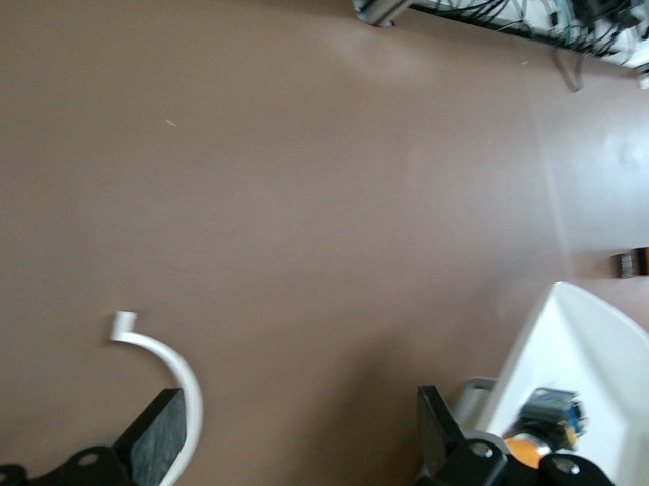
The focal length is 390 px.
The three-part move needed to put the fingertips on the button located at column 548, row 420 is 24 cm right, 14 cm down and 22 cm forward.
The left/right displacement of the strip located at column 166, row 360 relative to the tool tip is 14 cm left.
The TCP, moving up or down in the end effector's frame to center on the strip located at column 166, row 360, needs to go 6 cm down.
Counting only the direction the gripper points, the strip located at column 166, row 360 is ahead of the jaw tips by 19 cm.
